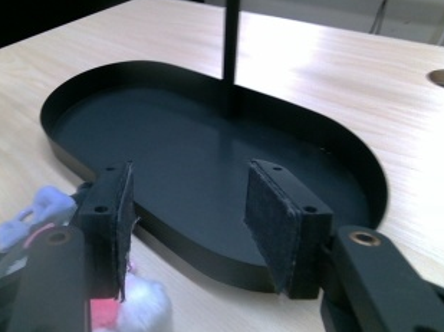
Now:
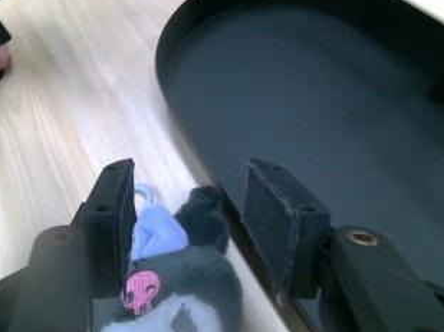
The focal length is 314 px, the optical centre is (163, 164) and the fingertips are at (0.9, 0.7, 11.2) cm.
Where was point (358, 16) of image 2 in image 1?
[175, 87]
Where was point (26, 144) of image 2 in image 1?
out of view
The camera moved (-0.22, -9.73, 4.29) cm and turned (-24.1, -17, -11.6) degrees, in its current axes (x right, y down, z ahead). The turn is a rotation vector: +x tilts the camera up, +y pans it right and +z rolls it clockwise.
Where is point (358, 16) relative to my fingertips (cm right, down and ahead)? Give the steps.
In image 1: (175, 87)
Lens distortion: small
Without the rotation = (175, 87) rotated by (24.1, 17, 11.6) degrees = (325, -77)
Shift in y = -77 − 16 = -93 px
Pixels from centre = -77 − 164 = -241 px
Depth = (focal length × move down − pixels from centre × move ahead) / shift = (314 × (-9.73) − (-241) × 4.29) / (-93) = (-3055.22 − (-1033.89)) / (-93) = -2021.33 / (-93) = 21.7 cm
Right of the camera ≈ 13.6 cm
Down from the camera ≈ -10.4 cm
From the fingertips = (right, down, depth) − fingertips = (13.6, -10.4, 21.7) − (0.9, 0.7, 11.2) = (12.7, -11.1, 10.5) cm
Between the fingers? no
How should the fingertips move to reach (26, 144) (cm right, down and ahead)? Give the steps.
In image 1: out of view, so can't triangulate
Depth by eye ≈ 23.6 cm
Right of the camera = (x − centre x) × depth / focal length = (26 − 163) × 23.6 / 314 = -10.3 cm
Down from the camera = (y − centre y) × depth / focal length = (144 − 164) × 23.6 / 314 = -1.5 cm
From the fingertips = (right, down, depth) − fingertips = (-10.3, -1.5, 23.6) − (0.9, 0.7, 11.2) = (-11.2, -2.2, 12.4) cm
Between the fingers? no
